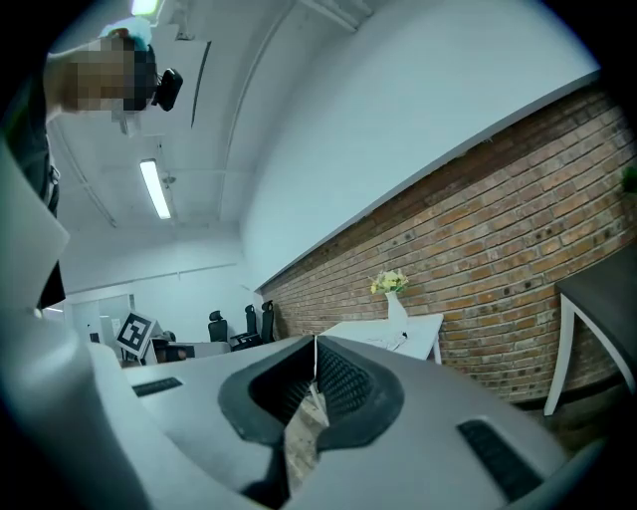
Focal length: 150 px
Looking through the camera, the spot at pixel [436, 179] is about 0.57 m away.
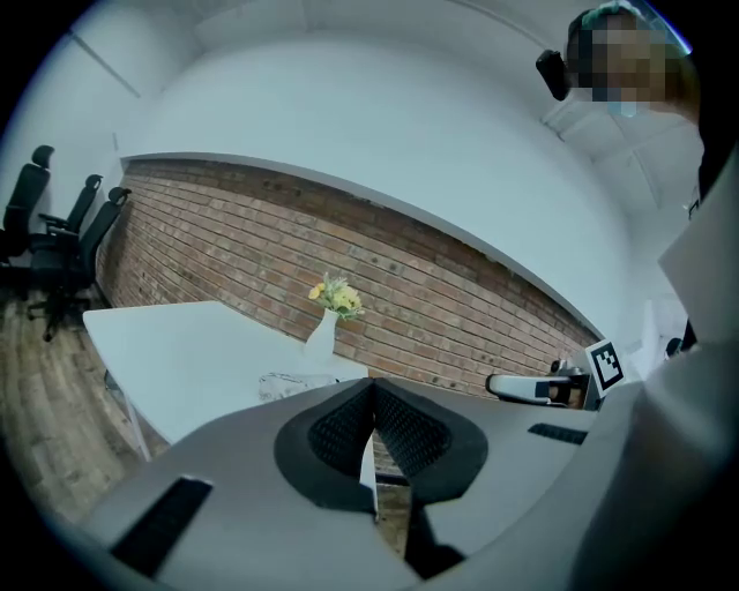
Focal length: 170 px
Looking through the camera, the umbrella @ [290, 384] is about 0.34 m away.
